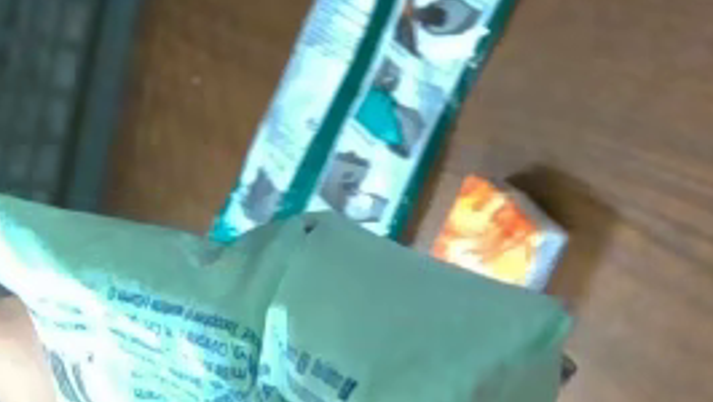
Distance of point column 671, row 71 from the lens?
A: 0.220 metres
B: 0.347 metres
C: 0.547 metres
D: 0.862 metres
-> B
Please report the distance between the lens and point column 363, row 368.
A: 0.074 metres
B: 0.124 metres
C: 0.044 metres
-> A
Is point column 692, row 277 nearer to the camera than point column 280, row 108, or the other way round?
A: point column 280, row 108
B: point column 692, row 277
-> B
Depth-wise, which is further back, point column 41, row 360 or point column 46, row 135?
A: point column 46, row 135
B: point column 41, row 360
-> B
